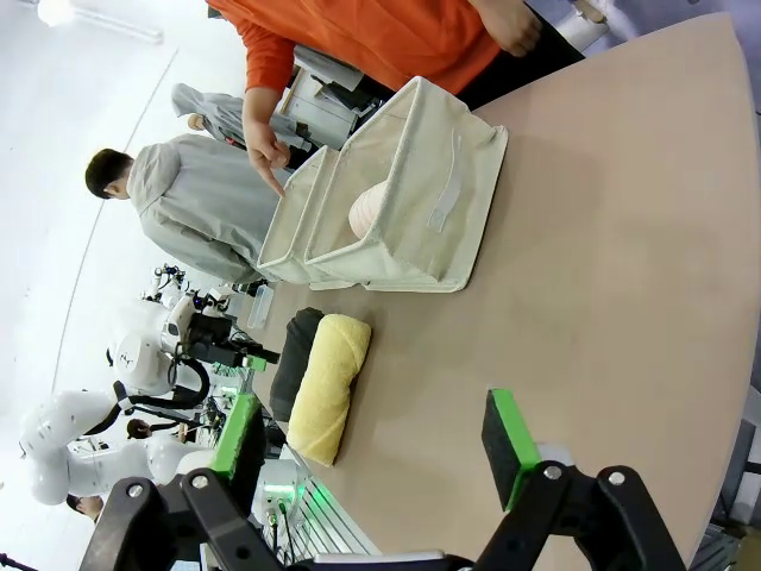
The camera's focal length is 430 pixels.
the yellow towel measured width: 6.9 cm
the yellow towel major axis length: 21.2 cm
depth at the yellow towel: 60.7 cm
